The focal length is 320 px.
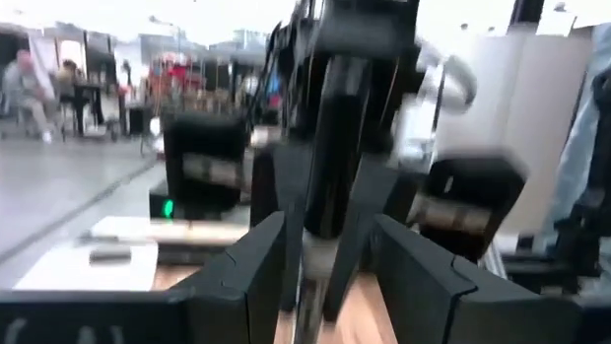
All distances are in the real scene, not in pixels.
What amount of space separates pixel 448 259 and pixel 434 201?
0.106 meters

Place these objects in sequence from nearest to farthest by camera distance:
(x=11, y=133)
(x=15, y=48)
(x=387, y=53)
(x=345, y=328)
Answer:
(x=387, y=53) < (x=345, y=328) < (x=15, y=48) < (x=11, y=133)

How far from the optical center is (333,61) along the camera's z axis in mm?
154

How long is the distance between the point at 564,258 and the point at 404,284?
2.602 ft

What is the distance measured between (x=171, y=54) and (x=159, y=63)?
8.75 inches

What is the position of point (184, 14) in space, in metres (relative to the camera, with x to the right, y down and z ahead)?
(-1.492, -1.951, 3.931)

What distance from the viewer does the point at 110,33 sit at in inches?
164.36

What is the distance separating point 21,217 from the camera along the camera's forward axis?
2.577 m

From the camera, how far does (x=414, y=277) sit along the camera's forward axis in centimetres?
7.5

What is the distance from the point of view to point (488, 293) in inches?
2.28

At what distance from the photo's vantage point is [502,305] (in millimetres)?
48

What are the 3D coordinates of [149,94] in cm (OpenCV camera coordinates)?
(-212.8, -106.2, 433.4)

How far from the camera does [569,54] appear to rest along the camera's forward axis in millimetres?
361

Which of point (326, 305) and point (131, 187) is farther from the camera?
point (131, 187)

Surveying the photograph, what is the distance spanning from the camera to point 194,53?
4090mm

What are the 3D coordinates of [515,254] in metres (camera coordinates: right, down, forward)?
(0.459, 0.181, 0.688)

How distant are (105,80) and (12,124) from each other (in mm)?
1455

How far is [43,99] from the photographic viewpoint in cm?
438.3

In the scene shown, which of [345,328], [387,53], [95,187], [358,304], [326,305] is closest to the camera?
[326,305]

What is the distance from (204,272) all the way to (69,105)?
559.3 centimetres

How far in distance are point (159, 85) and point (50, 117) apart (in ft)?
5.601

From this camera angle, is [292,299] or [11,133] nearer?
[292,299]
